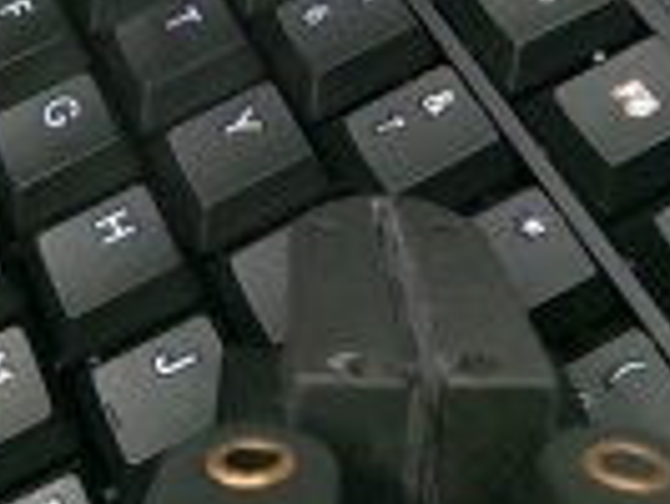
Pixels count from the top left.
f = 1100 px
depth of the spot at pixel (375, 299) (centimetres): 7.9
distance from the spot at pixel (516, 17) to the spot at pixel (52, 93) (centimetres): 5.8
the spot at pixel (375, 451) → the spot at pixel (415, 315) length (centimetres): 1.0
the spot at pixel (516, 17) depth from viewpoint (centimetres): 13.1
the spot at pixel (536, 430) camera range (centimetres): 7.1
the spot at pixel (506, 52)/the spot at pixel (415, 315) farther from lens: spot at pixel (506, 52)
